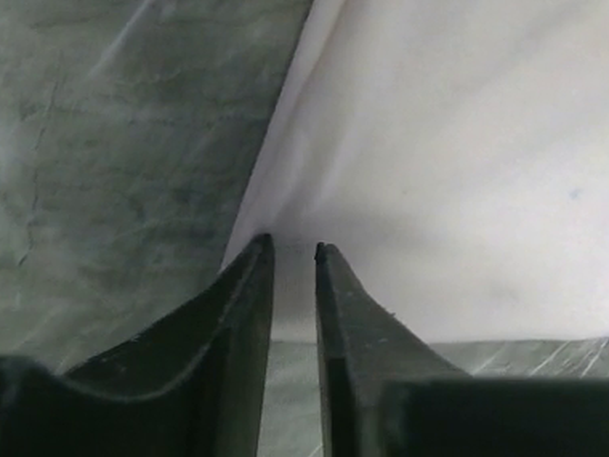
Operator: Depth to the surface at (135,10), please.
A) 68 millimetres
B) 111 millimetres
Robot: B
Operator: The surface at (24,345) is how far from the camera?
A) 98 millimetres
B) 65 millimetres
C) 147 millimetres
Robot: C
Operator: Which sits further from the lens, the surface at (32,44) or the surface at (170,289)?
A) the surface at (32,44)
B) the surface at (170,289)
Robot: B
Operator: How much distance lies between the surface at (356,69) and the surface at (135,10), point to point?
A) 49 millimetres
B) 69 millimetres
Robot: A
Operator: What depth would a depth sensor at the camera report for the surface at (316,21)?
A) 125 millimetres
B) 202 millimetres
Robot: A
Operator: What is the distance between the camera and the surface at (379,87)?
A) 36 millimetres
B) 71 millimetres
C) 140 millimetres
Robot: C
